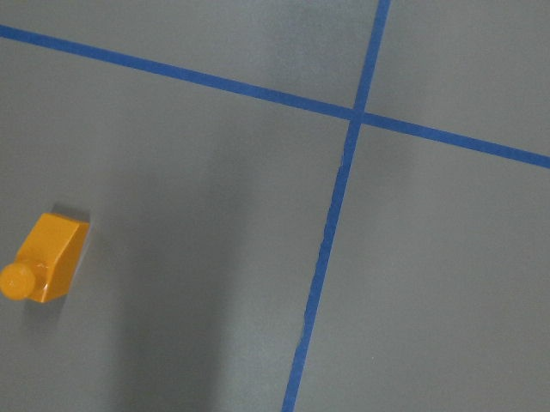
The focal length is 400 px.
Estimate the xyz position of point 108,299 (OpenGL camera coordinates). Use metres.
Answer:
(-0.141, -0.080, -0.334)

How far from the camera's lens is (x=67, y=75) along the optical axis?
0.337m

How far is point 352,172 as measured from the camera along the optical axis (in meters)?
0.343

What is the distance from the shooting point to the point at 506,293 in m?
0.345

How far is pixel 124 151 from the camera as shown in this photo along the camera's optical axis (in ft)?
1.106

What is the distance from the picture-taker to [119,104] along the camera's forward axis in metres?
0.338

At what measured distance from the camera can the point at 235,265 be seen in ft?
1.109

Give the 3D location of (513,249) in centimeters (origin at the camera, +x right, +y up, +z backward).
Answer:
(20.7, -3.9, -34.6)

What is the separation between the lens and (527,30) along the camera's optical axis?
351 mm

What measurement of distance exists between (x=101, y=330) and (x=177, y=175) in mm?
145

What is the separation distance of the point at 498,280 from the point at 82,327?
0.359 m

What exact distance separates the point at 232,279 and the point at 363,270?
0.112m

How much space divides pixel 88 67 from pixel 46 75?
35 mm

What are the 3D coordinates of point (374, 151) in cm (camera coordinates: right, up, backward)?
(8.5, 4.6, -34.4)

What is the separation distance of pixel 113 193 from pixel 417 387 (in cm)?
30.8

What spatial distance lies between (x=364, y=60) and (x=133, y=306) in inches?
11.39

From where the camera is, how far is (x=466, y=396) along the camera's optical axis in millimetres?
342

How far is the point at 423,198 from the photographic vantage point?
345 mm
